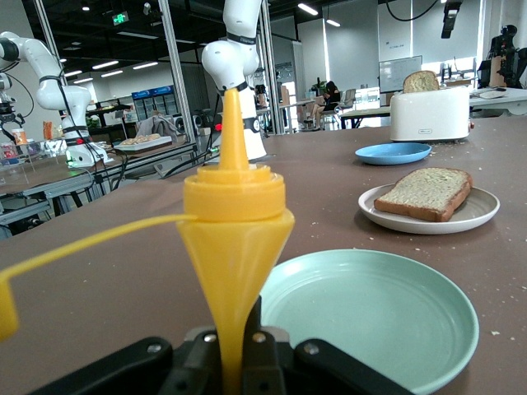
**Question:** Of the toaster and the yellow squeeze bottle located at (235, 238), is the toaster the one that isn't nearer the camera?
**Answer:** yes

**Question:** Answer true or false: the toaster is to the left of the yellow squeeze bottle located at (235, 238).
**Answer:** false

**Question:** From the camera, which is not to the left of the other, the toaster or the yellow squeeze bottle located at (235, 238)?
**Answer:** the toaster

**Question:** If you convert top-origin pixel y to y-up coordinates using y' = height - y, which has the larger y', the toaster or the yellow squeeze bottle located at (235, 238)?
**Answer:** the toaster

